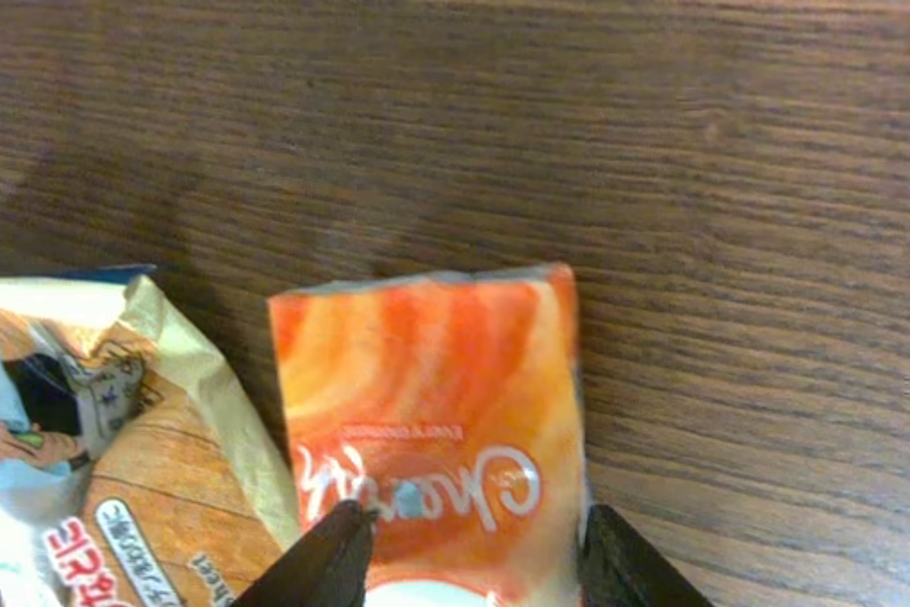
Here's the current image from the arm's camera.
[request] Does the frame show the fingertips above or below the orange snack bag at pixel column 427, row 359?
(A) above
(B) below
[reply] B
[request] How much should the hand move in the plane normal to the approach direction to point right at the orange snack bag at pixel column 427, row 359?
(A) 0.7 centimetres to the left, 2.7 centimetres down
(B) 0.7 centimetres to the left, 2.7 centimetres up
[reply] B
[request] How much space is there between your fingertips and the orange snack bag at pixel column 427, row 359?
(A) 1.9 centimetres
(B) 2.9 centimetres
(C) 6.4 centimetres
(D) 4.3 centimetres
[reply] B
